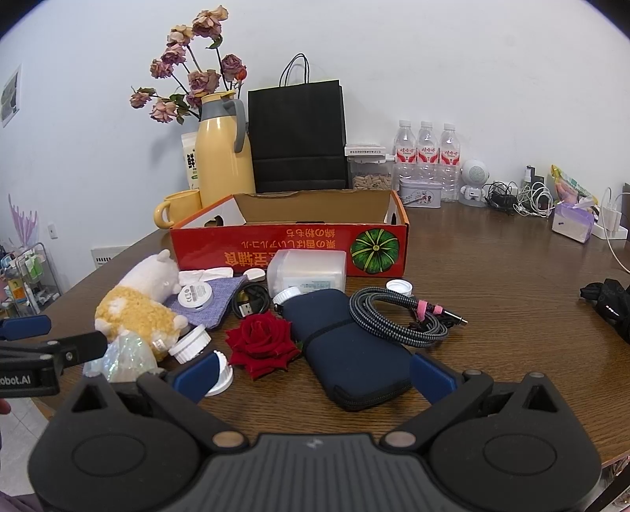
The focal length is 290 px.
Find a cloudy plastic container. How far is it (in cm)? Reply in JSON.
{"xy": [307, 269], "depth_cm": 31.0}
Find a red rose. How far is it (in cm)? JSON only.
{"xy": [261, 344], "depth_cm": 22.2}
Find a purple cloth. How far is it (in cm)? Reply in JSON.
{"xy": [224, 288], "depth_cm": 32.0}
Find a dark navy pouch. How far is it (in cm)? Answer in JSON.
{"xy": [362, 370], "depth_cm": 19.5}
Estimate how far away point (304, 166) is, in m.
0.71
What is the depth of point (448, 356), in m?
0.23
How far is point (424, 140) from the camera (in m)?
0.69
